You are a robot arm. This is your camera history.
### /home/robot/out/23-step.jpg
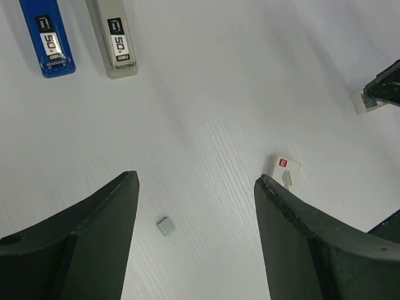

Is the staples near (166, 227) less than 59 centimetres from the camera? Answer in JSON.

{"answer": true}

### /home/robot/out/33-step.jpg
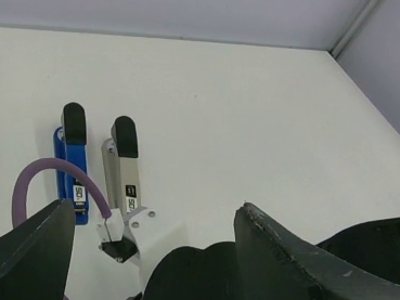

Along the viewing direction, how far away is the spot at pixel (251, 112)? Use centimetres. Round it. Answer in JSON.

{"answer_cm": 77}

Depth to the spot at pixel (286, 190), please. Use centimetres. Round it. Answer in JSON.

{"answer_cm": 66}

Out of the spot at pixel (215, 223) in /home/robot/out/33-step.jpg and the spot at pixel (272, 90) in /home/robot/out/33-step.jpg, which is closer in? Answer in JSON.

{"answer": "spot at pixel (215, 223) in /home/robot/out/33-step.jpg"}

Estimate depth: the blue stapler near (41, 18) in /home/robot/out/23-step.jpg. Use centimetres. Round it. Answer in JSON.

{"answer_cm": 28}

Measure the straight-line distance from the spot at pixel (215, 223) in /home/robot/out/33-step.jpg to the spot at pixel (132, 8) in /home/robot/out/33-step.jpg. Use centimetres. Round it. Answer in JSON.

{"answer_cm": 45}

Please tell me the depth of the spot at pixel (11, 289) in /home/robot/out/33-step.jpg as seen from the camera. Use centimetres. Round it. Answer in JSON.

{"answer_cm": 8}

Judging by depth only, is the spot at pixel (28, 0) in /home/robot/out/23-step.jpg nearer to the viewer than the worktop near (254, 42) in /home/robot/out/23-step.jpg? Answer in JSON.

{"answer": true}

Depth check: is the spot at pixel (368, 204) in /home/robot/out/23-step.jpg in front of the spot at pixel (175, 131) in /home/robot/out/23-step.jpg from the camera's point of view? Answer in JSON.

{"answer": false}

